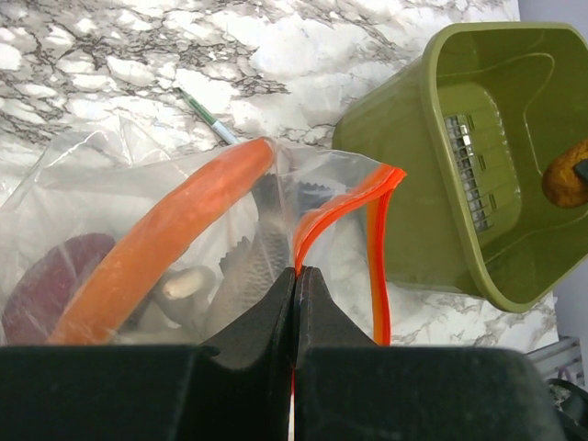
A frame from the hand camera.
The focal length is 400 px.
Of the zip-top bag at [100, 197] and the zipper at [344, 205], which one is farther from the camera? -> zip-top bag
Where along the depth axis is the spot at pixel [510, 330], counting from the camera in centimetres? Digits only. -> 62.5
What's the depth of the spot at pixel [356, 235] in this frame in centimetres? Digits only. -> 47.9
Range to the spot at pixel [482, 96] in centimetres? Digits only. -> 61.0
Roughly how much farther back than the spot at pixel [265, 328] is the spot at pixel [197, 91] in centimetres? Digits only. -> 30.8
